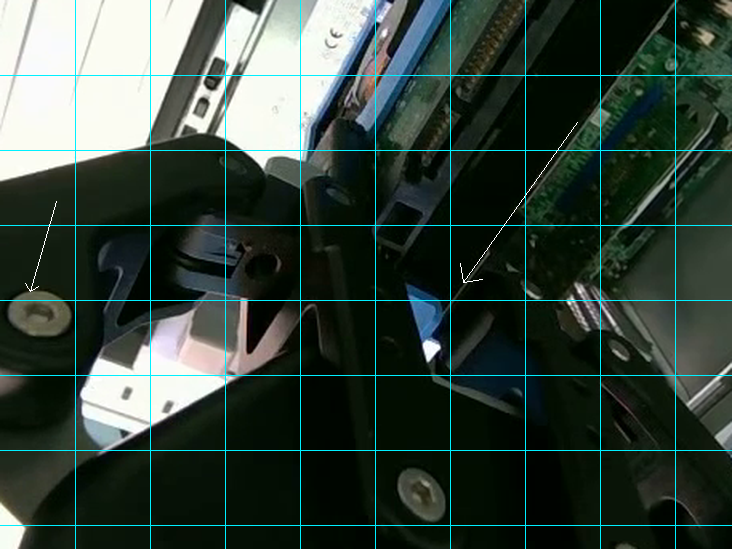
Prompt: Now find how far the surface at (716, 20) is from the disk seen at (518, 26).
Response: 349 mm.

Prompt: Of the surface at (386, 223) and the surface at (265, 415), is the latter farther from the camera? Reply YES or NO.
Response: NO.

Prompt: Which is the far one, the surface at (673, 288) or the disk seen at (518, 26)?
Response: The surface at (673, 288).

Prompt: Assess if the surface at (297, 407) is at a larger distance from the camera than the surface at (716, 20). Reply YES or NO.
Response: NO.

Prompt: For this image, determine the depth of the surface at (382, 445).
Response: 70 mm.

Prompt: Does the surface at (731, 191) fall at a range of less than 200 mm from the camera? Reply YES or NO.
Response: NO.

